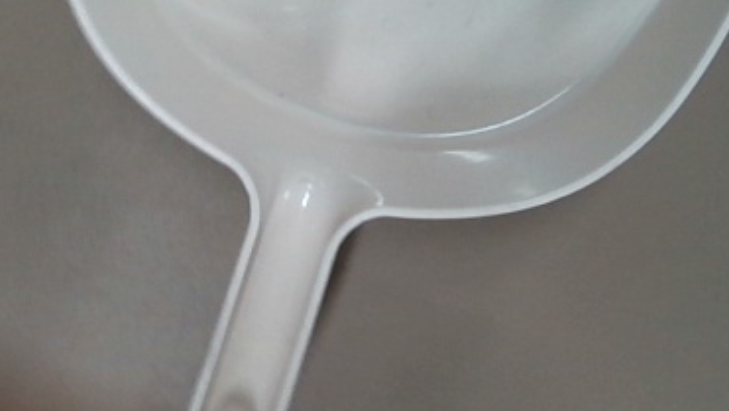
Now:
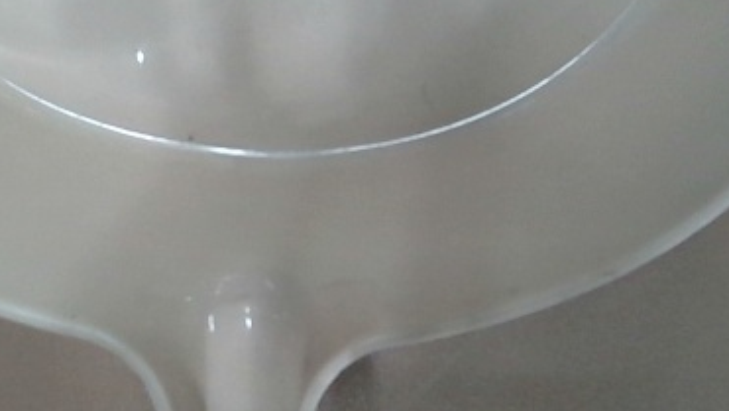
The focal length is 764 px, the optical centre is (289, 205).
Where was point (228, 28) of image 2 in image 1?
[335, 6]
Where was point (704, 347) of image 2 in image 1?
[543, 316]
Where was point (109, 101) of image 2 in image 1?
[247, 21]
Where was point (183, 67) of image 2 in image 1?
[300, 19]
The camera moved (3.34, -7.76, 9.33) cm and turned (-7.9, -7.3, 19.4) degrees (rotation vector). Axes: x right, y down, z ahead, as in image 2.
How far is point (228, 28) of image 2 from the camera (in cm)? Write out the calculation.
In image 1: (335, 6)
Lens distortion: small
With the camera's turn undone = (335, 6) rotated by (7.9, 7.3, -19.4) degrees = (345, -134)
Parallax in y = -134 - 28 = -162 px
Pixels from centre = -134 - 205 = -339 px
Depth = (focal length × move down - pixels from centre × move ahead) / parallax = (764 × (-7.76) - (-339) × 9.33) / (-162) = (-5928.64 - (-3162.87)) / (-162) = -2765.77 / (-162) = 17.1 cm
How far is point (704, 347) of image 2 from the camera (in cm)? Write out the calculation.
In image 1: (543, 316)
Lens distortion: small
With the camera's turn undone = (543, 316) rotated by (7.9, 7.3, -19.4) degrees = (660, 103)
Parallax in y = 103 - 347 = -244 px
Pixels from centre = 103 - 205 = -102 px
Depth = (focal length × move down - pixels from centre × move ahead) / parallax = (764 × (-7.76) - (-102) × 9.33) / (-244) = (-5928.64 - (-951.66)) / (-244) = -4976.98 / (-244) = 20.4 cm
